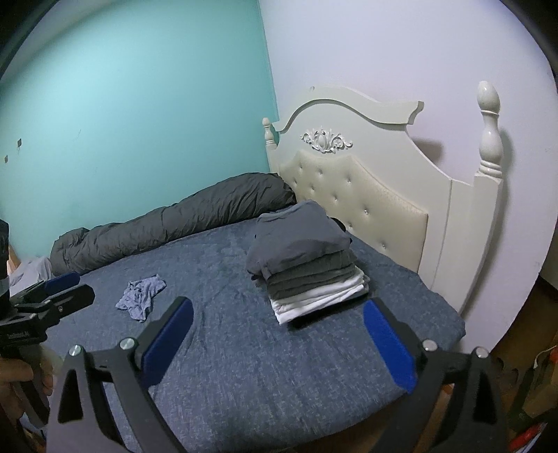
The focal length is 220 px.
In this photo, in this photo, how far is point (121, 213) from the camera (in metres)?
1.202

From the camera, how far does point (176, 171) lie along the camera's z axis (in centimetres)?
126.4

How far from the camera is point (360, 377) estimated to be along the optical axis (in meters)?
0.349

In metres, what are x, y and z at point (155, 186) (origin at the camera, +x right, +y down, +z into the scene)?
(-0.832, -0.356, 1.243)

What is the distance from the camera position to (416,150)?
436mm

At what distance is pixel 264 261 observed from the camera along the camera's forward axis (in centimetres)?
42.2

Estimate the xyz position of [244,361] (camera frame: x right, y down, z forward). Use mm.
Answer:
(-81, 292, 450)

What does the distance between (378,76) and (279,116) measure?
0.944 metres

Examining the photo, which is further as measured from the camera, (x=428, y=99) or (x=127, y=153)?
(x=127, y=153)

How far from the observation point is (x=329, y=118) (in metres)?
0.714

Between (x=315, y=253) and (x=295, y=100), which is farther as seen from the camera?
(x=295, y=100)

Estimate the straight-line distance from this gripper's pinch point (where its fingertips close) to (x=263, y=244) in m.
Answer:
0.342

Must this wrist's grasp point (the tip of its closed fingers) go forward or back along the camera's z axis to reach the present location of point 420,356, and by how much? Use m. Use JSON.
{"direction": "back", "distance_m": 0.068}

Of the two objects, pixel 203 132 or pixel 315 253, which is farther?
pixel 203 132

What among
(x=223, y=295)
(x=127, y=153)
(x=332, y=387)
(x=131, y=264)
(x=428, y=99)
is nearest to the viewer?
(x=332, y=387)

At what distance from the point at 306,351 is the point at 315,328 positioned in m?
0.071

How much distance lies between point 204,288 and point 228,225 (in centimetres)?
50.2

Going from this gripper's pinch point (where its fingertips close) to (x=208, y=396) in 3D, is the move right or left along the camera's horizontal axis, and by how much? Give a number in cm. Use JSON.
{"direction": "left", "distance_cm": 15.8}

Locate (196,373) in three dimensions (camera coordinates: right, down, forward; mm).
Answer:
(-204, 333, 429)

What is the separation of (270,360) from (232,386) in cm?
11.0

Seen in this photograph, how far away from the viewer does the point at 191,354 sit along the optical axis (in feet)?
1.614

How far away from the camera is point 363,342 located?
418 mm

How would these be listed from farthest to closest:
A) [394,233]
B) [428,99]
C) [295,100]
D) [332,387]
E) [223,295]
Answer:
[295,100] → [223,295] → [394,233] → [428,99] → [332,387]

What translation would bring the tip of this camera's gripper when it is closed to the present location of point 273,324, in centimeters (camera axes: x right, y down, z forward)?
(-1.6, 19.4, 42.0)

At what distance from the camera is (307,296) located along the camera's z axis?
49.3 centimetres

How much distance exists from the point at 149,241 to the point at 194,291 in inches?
21.75

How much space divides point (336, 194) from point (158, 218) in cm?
97.7
